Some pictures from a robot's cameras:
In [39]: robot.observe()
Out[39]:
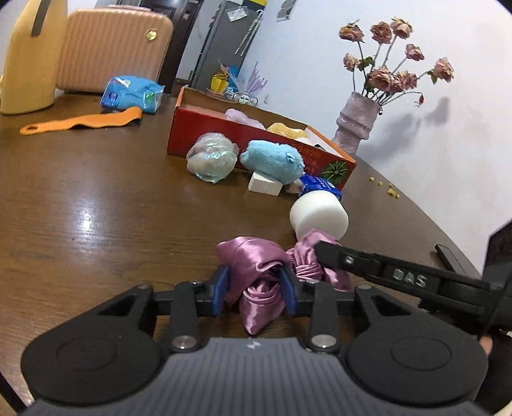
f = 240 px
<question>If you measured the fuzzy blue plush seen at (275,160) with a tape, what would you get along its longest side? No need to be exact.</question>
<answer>3 inches</answer>
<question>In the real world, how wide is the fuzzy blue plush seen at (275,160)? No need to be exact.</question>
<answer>2 inches</answer>
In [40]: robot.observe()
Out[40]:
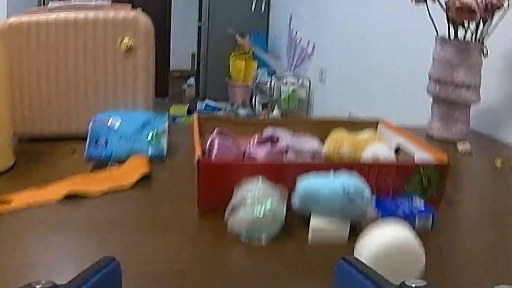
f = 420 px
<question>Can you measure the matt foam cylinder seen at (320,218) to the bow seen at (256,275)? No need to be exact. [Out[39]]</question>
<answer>5 inches</answer>
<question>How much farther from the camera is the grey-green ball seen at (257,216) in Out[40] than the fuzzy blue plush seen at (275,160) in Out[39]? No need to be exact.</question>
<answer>5 inches</answer>
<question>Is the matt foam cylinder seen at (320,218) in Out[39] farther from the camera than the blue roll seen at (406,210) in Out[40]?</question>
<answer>no</answer>
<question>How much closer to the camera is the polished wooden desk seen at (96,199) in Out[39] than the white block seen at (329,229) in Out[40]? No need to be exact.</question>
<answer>9 inches</answer>
